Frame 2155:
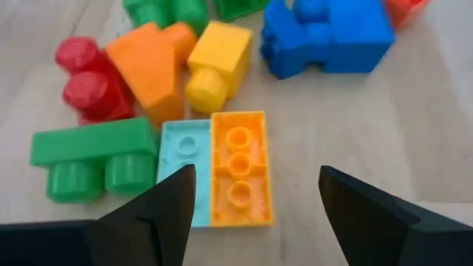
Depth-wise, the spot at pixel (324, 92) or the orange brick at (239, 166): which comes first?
The orange brick at (239, 166)

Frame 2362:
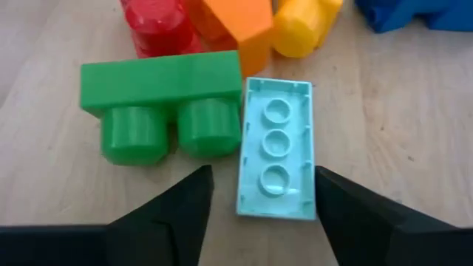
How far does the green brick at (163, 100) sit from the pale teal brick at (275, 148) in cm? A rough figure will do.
5 centimeters

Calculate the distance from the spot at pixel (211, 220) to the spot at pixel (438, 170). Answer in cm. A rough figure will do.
11 centimeters

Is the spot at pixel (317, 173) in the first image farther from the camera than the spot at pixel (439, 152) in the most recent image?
Yes

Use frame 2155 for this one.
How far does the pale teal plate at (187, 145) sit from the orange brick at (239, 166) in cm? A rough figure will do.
4 centimeters

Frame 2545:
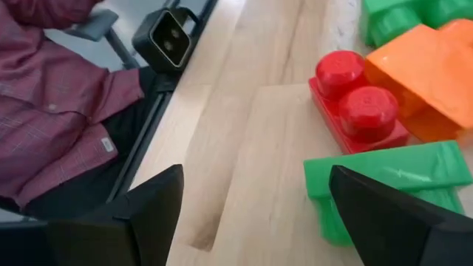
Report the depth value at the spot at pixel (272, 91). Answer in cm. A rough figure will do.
19 centimeters

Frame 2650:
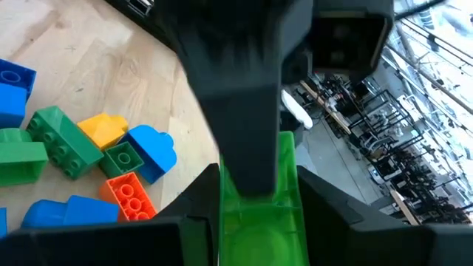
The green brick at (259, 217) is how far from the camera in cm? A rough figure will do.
9 centimeters

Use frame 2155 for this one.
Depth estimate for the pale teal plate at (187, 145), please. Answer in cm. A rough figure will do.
15 centimeters

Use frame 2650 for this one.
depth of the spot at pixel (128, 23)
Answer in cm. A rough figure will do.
45 centimeters

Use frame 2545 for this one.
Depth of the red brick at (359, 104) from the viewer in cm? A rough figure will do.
12 centimeters

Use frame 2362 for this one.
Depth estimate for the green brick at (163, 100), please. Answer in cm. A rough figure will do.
9 centimeters

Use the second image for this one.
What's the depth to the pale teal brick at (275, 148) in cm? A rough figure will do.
10 centimeters

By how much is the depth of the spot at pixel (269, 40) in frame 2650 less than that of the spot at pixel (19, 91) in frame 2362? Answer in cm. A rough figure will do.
4 centimeters

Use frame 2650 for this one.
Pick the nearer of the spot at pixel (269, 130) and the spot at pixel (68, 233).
The spot at pixel (68, 233)

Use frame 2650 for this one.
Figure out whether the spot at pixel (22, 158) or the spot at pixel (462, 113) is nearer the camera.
The spot at pixel (22, 158)

